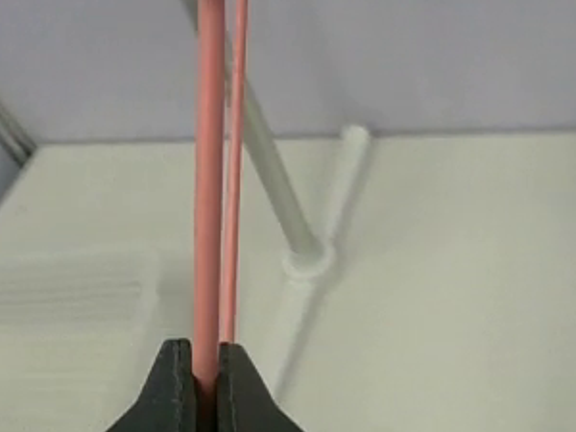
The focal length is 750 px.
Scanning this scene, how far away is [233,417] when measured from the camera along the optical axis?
0.101 metres

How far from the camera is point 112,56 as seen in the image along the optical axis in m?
0.906

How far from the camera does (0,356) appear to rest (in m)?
0.827

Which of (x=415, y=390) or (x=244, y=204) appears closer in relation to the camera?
(x=415, y=390)

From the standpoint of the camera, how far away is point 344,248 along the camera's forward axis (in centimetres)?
77.3

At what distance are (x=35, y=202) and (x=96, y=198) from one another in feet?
0.346

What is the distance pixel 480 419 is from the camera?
606mm

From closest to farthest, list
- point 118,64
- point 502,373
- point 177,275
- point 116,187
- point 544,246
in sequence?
point 502,373, point 544,246, point 177,275, point 118,64, point 116,187

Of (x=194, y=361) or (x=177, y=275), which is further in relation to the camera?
(x=177, y=275)

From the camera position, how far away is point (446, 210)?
76.4 centimetres

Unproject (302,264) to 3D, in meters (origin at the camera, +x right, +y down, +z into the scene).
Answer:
(0.013, 0.047, 0.737)

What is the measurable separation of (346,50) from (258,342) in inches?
12.24

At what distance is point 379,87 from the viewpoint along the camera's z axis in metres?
0.815

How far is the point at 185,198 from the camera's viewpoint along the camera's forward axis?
0.910 metres

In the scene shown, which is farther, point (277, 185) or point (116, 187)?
point (116, 187)

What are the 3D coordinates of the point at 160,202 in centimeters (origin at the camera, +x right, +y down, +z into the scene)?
(-15.9, -1.6, 92.3)

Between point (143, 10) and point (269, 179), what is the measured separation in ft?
0.985

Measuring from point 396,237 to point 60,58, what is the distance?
0.485 meters

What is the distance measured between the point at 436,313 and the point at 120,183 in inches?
18.73

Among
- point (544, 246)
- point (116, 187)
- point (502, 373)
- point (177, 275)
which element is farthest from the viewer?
point (116, 187)

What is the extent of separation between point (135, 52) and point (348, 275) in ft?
1.227

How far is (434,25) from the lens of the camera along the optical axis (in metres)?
0.733

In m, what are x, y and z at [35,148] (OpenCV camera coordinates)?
(-0.382, -0.101, 1.114)
